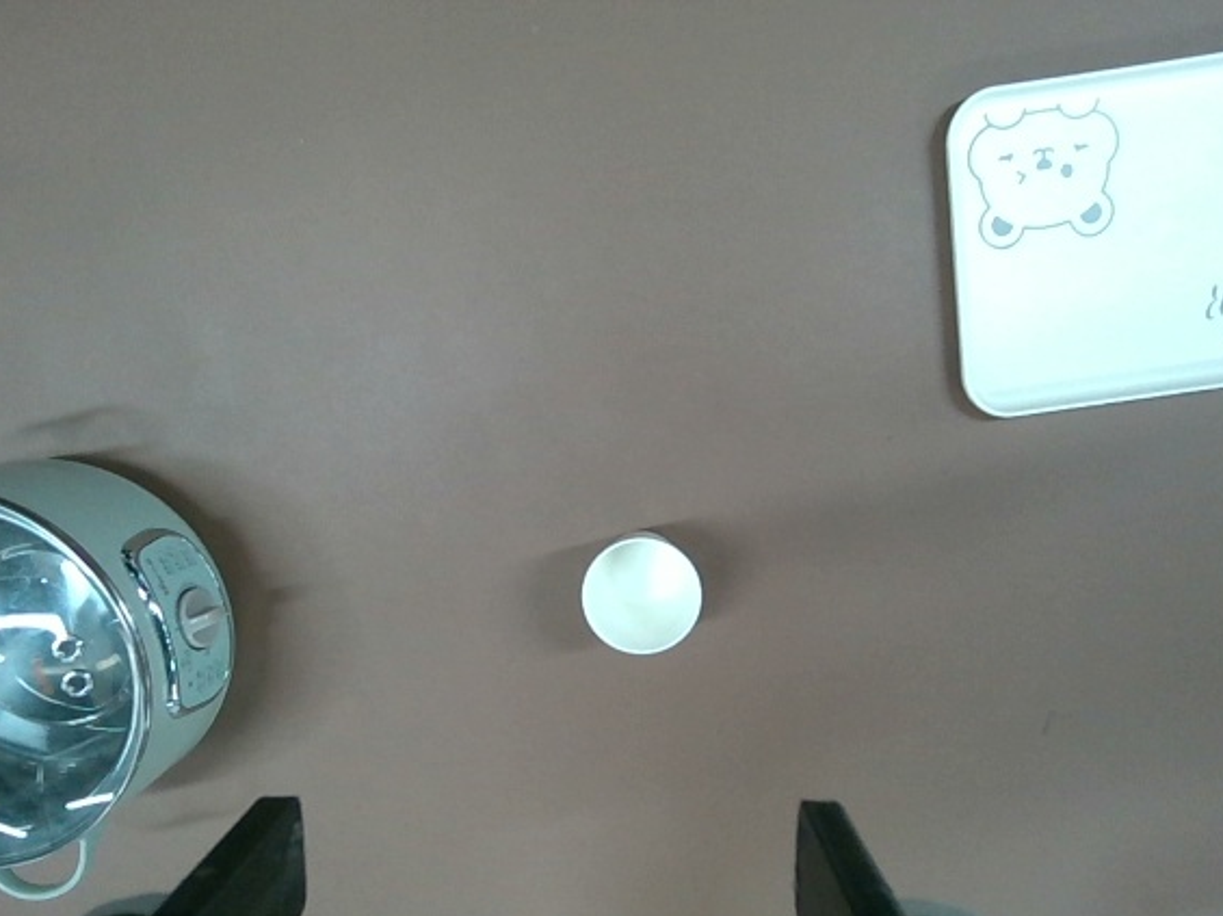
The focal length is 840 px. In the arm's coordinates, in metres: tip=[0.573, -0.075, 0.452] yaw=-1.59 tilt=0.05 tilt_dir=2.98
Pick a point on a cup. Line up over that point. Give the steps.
Cup: at (641, 590)
Where the gripper would land: (593, 528)
Gap right in the image ≈ 0.032 m
Gap up in the image ≈ -0.030 m
Image right, in the arm's axes = (cos(yaw), sin(yaw)) = (cos(-1.59), sin(-1.59)) = (-0.019, -1.000)
Image up, in the arm's axes = (-sin(yaw), cos(yaw)) = (1.000, -0.019)
Move = gap right · image right + gap up · image up = 0.032 · (-0.019, -1.000) + (-0.030) · (1.000, -0.019) = (-0.031, -0.031) m
Target = tip + move = (0.573, -0.075) + (-0.031, -0.031) = (0.542, -0.106) m
Distance to move = √((-0.031)² + (-0.031)²) = 0.044 m
Lined up before moving (within 0.02 m)? 0.044 ≥ 0.02, so no
